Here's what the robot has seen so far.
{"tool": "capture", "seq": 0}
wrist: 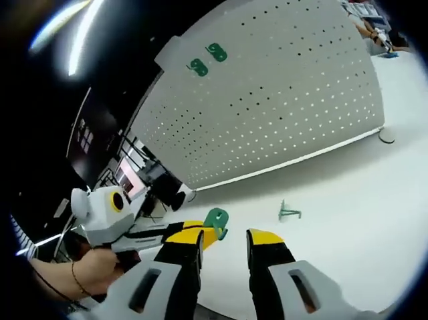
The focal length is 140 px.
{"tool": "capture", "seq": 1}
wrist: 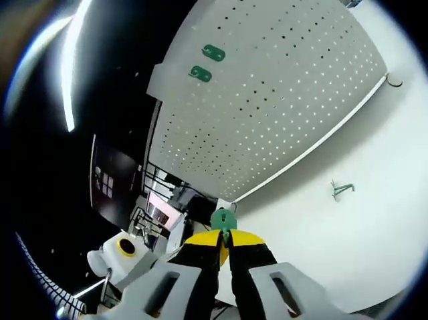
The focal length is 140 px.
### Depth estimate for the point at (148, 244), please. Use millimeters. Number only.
3731

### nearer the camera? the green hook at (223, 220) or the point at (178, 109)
green hook at (223, 220)

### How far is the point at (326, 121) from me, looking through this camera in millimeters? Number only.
248

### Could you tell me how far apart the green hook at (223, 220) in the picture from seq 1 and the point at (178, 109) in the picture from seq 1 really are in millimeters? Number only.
277

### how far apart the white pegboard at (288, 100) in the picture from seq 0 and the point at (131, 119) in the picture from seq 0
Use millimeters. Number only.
5469

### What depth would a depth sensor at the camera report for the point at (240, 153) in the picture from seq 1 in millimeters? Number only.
368

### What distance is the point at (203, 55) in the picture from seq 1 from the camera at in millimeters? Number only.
210

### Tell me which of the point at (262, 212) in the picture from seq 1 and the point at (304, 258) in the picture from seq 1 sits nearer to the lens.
point at (304, 258) in the picture from seq 1

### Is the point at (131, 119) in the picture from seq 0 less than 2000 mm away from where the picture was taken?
No.

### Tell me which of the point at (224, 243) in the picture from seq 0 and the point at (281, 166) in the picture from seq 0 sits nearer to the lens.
point at (224, 243) in the picture from seq 0

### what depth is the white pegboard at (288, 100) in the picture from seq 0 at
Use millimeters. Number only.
239

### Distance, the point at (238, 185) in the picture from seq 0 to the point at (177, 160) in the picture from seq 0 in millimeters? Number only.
228

